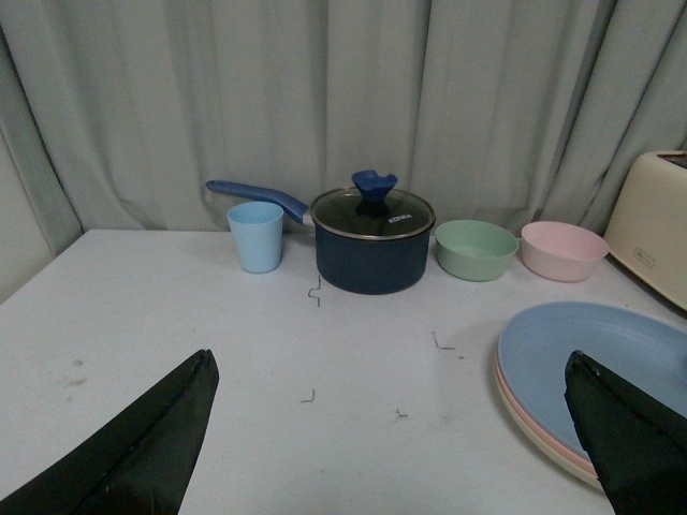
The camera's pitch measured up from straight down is 61 deg.
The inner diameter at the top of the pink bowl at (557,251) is 11.4 centimetres.
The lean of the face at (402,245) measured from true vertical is 10 deg.
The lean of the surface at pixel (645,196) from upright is 2 deg.
